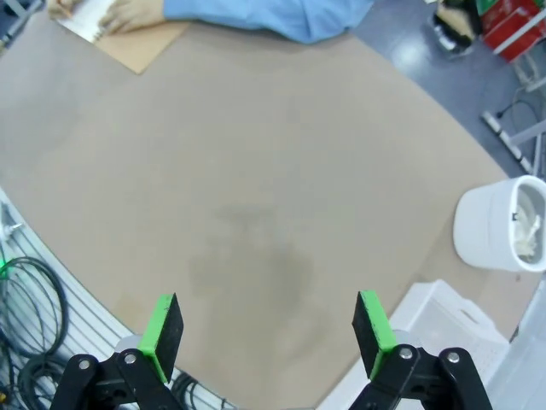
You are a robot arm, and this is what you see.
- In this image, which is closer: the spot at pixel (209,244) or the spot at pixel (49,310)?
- Depth-wise, of the spot at pixel (209,244) and the spot at pixel (49,310), the nearer is the spot at pixel (209,244).
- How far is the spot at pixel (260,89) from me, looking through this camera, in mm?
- In this image, the depth of the spot at pixel (260,89) is roughly 449 mm.
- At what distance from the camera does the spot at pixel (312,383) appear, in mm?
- In this image, the depth of the spot at pixel (312,383) is roughly 416 mm.
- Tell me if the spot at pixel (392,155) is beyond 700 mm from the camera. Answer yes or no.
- No.
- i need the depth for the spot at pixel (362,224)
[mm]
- Looking through the camera, the spot at pixel (362,224) is about 441 mm away.
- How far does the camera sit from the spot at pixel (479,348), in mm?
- The distance from the camera to the spot at pixel (479,348) comes out to 412 mm.
